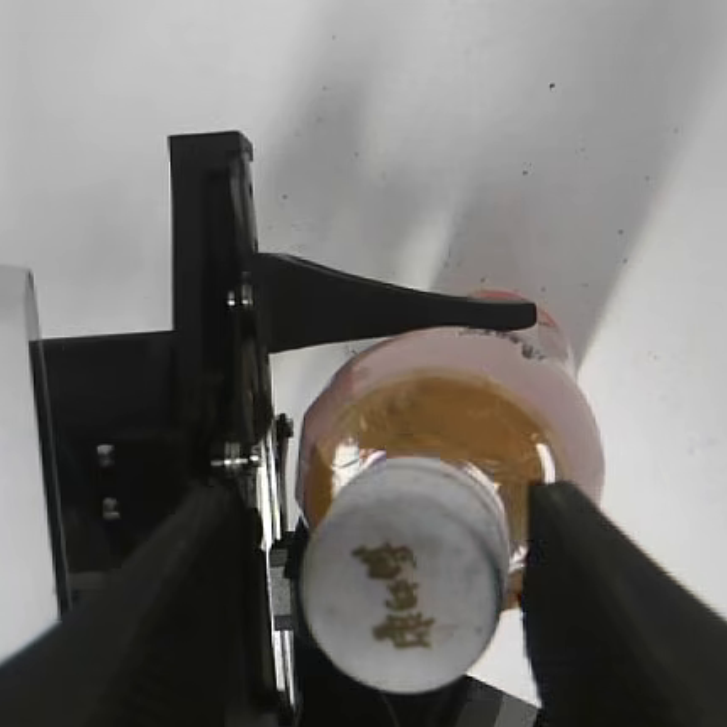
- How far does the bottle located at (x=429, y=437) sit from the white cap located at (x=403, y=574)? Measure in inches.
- 1.6 in.
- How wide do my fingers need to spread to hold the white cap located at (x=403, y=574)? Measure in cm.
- 2.6 cm.
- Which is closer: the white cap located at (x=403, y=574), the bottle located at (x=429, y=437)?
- The white cap.
